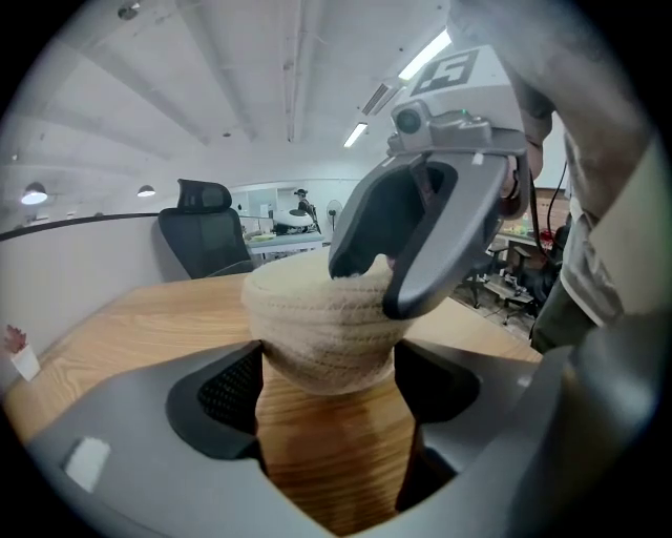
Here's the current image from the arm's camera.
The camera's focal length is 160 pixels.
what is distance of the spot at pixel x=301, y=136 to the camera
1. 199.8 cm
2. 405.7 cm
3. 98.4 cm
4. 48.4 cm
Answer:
2
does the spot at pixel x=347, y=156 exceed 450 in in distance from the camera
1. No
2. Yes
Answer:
1
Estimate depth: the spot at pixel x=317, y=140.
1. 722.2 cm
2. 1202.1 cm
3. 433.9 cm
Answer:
3
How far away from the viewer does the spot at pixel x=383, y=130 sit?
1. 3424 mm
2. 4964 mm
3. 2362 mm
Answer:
1
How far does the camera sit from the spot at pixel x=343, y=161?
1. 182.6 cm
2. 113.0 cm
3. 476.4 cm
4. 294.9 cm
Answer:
3
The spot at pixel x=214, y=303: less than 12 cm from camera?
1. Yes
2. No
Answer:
2
